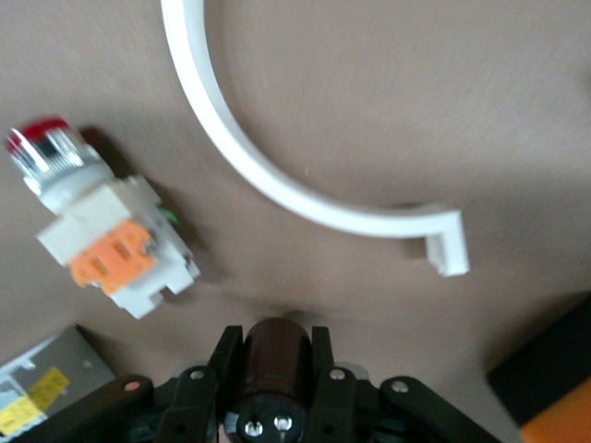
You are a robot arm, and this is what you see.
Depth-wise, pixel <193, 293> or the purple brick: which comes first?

I can't spot any purple brick.

What depth would a depth sensor at the camera report for pixel <539, 401>?

The depth is 0.145 meters.

Is the camera more than 0.08 meters away from the capacitor?

Yes

